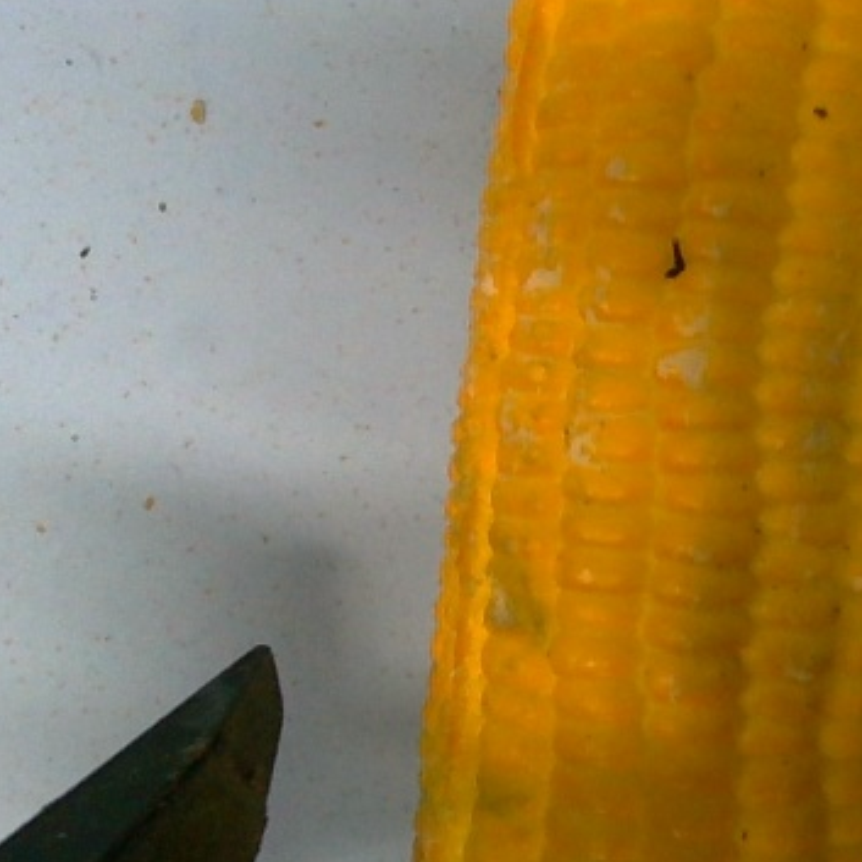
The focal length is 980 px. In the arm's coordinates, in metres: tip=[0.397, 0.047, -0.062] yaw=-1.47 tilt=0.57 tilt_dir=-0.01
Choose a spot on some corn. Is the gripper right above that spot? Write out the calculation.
Corn: pixel (670, 626)
Going straight down, the gripper lands at: (653, 672)
Offset right in the picture ≈ -0.002 m
Offset up in the picture ≈ 0.007 m
Picture right, in the arm's axes = (cos(yaw), sin(yaw)) = (cos(-1.47), sin(-1.47)) = (0.101, -0.995)
Picture up, in the arm's axes = (-sin(yaw), cos(yaw)) = (0.995, 0.101)
Move = offset right · picture right + offset up · picture up = -0.002 · (0.101, -0.995) + 0.007 · (0.995, 0.101) = (0.007, 0.003) m
Target = tip + move = (0.397, 0.047) + (0.007, 0.003) = (0.404, 0.050) m
Distance to move = √(0.007² + 0.003²) = 0.008 m
Lined up (within 0.02 m)? 0.008 < 0.02, so yes
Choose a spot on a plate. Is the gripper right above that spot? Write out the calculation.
Plate: pixel (145, 123)
Going straight down, the gripper lands at: (653, 672)
Offset right in the picture ≈ -0.064 m
Offset up in the picture ≈ 0.066 m
Picture right, in the arm's axes = (cos(yaw), sin(yaw)) = (cos(-1.47), sin(-1.47)) = (0.101, -0.995)
Picture up, in the arm's axes = (-sin(yaw), cos(yaw)) = (0.995, 0.101)
Move = offset right · picture right + offset up · picture up = -0.064 · (0.101, -0.995) + 0.066 · (0.995, 0.101) = (0.059, 0.070) m
Target = tip + move = (0.397, 0.047) + (0.059, 0.070) = (0.456, 0.117) m
Distance to move = √(0.059² + 0.070²) = 0.092 m
Lined up (within 0.02 m)? 0.092 ≥ 0.02, so no
